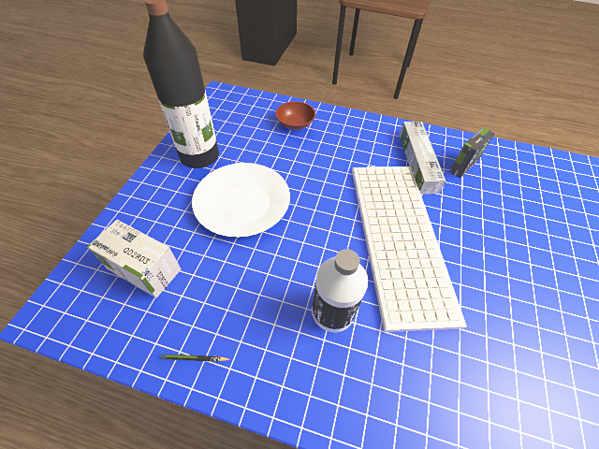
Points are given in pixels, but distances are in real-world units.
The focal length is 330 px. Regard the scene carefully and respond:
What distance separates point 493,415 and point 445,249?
272 millimetres

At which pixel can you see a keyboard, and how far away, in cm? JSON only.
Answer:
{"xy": [404, 253], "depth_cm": 59.7}

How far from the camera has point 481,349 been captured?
1.697ft

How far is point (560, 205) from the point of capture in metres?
0.70

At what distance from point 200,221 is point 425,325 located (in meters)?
0.43

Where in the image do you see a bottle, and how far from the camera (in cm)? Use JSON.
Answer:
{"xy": [180, 88], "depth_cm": 58.1}

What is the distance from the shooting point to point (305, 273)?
587 mm

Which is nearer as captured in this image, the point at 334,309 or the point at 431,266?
the point at 334,309

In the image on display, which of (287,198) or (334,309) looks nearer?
(334,309)

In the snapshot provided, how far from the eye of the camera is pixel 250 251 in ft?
2.01

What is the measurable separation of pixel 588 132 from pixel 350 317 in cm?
211.2

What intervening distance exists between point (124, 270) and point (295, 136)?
483 mm

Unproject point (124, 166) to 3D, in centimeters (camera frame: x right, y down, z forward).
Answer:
(-83.4, -27.8, 158.6)

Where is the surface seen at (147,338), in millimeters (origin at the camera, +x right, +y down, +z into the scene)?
(-235, 175, 515)

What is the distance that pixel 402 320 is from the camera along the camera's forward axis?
524 millimetres

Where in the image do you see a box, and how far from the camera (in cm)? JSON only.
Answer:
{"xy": [471, 152], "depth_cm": 67.9}

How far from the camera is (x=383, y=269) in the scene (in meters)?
0.58

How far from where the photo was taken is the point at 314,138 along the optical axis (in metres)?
0.80

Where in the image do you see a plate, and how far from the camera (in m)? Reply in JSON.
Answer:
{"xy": [241, 199], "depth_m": 0.678}

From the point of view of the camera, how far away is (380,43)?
2.36 m
